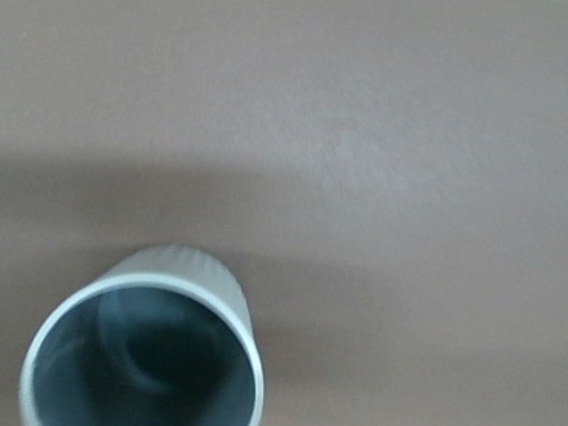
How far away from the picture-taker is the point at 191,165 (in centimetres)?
28.8

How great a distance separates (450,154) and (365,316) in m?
0.090

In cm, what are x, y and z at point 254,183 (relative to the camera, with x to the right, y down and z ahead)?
(-1.4, -1.4, 29.1)

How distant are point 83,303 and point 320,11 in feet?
0.573

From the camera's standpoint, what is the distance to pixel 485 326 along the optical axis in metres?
0.306

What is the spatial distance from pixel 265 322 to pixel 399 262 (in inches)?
2.89

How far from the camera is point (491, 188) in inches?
11.79

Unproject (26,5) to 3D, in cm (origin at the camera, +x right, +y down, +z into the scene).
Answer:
(-11.9, -9.6, 27.6)

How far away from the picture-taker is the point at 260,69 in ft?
0.941

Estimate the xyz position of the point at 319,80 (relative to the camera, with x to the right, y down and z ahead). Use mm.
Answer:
(17, -63, 289)

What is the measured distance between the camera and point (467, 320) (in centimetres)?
30.5

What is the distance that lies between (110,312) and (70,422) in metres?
0.080

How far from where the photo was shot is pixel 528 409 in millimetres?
311

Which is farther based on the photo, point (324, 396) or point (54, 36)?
point (324, 396)

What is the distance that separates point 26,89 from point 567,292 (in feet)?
0.937

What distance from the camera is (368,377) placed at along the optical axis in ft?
0.996

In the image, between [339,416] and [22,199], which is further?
[339,416]

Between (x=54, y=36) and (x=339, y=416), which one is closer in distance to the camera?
(x=54, y=36)

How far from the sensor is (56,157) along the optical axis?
0.283 m

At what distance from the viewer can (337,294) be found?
299 mm

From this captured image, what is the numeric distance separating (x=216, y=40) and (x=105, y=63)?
0.053 metres
